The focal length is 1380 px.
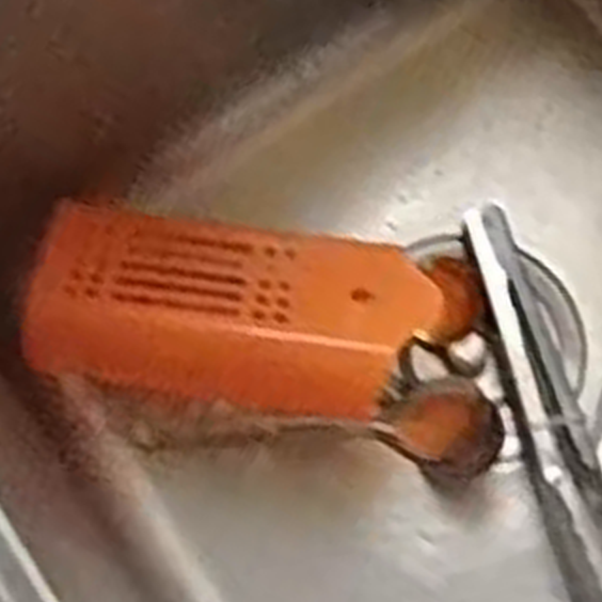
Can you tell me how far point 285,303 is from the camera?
0.60 m

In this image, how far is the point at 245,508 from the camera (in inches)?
24.77

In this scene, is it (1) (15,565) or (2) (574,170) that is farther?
(2) (574,170)

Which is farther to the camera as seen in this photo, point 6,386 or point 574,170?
point 574,170

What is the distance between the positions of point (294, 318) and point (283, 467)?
78mm

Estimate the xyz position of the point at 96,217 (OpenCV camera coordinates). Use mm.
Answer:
(-88, -36, 602)

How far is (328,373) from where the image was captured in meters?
0.60

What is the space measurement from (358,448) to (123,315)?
12.8 centimetres

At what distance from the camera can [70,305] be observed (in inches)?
23.21

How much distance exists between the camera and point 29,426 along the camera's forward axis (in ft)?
2.03

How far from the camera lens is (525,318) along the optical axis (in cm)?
64.2

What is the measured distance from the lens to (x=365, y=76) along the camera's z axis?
692 mm

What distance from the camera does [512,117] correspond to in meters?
0.69

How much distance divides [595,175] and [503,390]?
127 mm

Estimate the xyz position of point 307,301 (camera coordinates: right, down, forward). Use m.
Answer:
(0.003, 0.000, 0.601)

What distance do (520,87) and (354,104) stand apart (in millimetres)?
84

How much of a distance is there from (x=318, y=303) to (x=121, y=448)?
11.2 centimetres

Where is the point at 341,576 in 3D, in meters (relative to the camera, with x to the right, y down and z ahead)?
(0.018, 0.121, 0.623)

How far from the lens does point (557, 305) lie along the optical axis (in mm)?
657

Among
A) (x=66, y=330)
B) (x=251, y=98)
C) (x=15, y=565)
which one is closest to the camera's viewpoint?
(x=15, y=565)

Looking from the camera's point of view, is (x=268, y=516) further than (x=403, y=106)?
No

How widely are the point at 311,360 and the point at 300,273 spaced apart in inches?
1.63

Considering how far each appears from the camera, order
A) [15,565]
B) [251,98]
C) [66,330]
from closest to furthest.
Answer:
1. [15,565]
2. [66,330]
3. [251,98]
